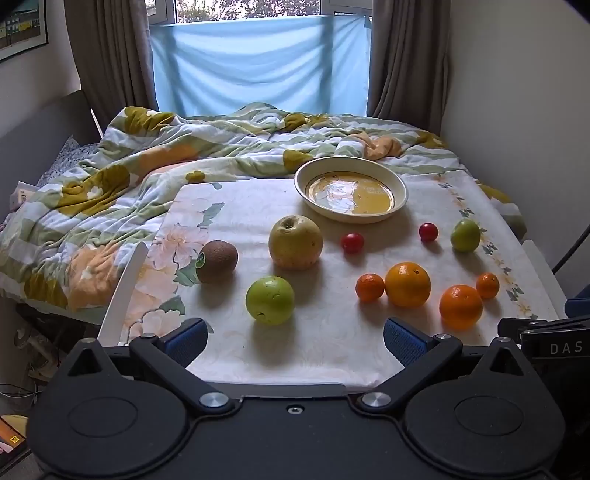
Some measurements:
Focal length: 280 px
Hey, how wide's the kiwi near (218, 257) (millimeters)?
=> About 50 mm across.
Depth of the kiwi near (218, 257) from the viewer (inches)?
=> 12.8 in.
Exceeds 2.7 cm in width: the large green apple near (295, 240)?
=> Yes.
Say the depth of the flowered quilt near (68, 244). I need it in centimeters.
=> 64.3 cm.
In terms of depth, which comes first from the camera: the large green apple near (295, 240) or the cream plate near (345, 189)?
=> Going with the large green apple.
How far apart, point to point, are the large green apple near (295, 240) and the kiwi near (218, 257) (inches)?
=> About 3.8 in apart.
